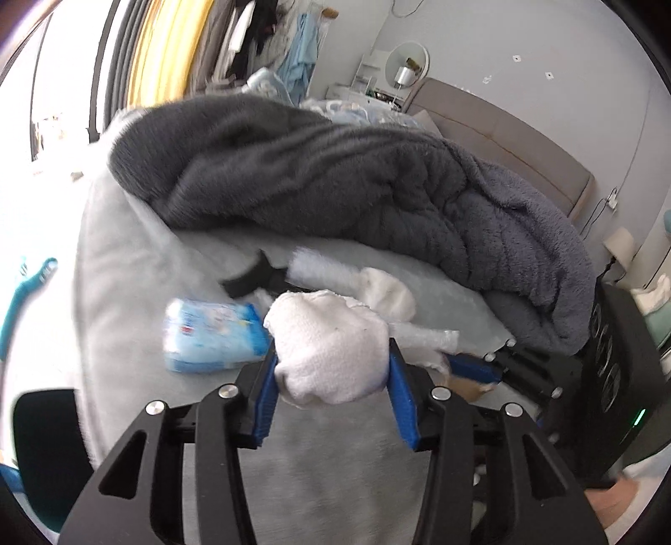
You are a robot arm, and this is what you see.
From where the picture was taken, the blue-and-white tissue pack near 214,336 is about 15.1 centimeters away.
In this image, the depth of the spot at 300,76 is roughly 147.9 centimeters.
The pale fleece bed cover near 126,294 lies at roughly 16.5 centimeters from the camera.
